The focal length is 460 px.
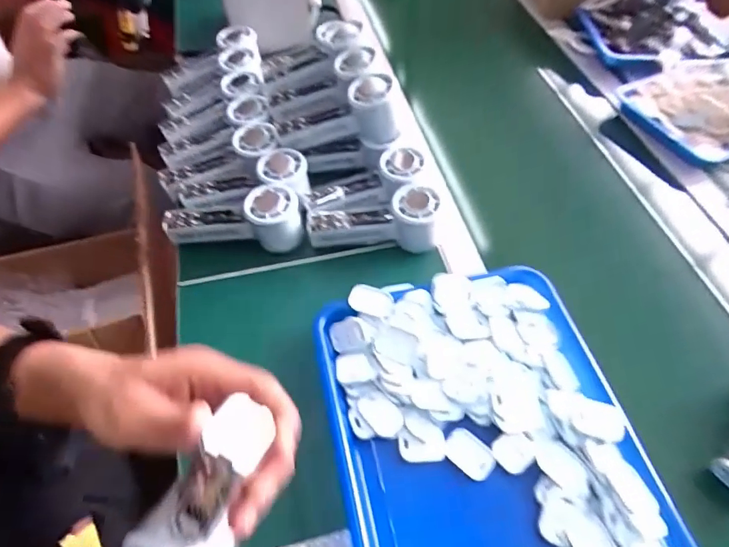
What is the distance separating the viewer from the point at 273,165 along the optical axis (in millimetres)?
540

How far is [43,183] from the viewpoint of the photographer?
777mm

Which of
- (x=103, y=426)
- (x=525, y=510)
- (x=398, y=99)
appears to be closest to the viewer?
(x=103, y=426)

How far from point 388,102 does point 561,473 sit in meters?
0.41

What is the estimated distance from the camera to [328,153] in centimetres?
58.1

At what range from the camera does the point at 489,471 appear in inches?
15.45

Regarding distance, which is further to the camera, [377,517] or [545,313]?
[545,313]

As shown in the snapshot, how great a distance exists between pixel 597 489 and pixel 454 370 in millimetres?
146

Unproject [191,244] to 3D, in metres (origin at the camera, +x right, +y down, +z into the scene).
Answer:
(-0.201, -0.034, 0.534)

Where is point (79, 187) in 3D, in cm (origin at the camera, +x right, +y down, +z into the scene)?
(-48.9, -14.8, 79.2)

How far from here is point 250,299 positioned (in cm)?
57.3

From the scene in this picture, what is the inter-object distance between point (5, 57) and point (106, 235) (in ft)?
1.25

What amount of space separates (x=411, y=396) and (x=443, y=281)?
0.393ft

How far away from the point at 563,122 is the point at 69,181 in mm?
1489

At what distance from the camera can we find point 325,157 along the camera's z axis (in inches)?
23.00

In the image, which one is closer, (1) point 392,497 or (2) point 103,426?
(2) point 103,426

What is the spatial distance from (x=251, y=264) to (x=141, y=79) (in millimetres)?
817

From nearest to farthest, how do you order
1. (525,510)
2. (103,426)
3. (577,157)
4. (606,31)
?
(103,426)
(525,510)
(606,31)
(577,157)

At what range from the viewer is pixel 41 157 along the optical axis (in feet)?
2.55

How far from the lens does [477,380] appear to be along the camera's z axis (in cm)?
41.5

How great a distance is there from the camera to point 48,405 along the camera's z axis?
11.46 inches

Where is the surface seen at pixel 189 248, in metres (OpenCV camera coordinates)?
(-0.204, -0.029, 0.536)

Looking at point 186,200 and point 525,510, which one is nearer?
point 525,510
